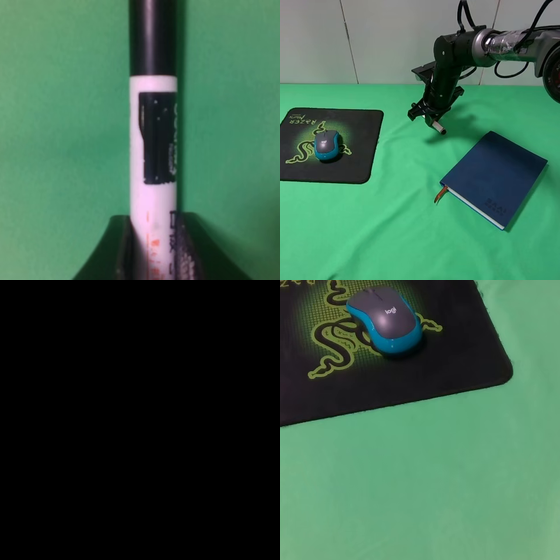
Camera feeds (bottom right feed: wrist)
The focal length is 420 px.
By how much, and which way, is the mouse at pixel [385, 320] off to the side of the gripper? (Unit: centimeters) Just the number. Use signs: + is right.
-1

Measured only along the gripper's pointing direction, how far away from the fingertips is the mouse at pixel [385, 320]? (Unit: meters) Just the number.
0.31

